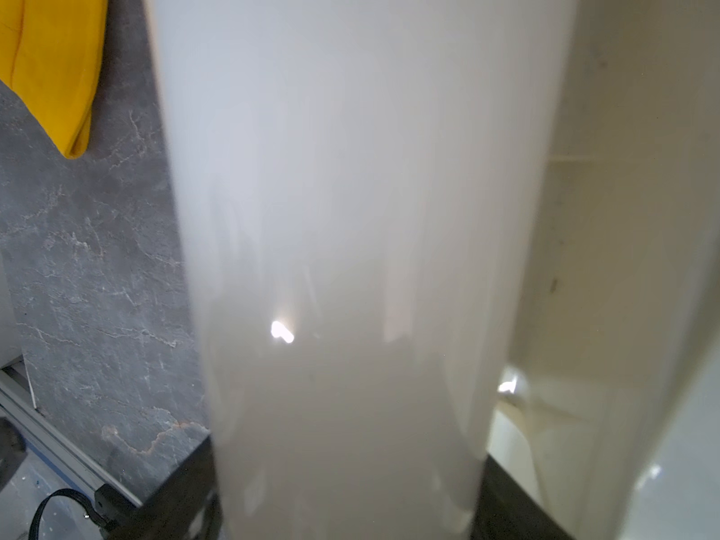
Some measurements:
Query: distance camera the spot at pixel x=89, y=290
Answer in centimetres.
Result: Around 21.9 centimetres.
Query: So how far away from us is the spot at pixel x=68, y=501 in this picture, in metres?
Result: Around 0.322 metres.
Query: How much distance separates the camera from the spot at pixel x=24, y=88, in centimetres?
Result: Around 16.4 centimetres.
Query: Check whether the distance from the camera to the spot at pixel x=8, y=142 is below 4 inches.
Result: No.
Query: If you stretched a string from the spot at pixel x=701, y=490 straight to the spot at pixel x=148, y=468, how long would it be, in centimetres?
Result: Around 34.1 centimetres.
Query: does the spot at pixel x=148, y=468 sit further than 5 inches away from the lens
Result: Yes.
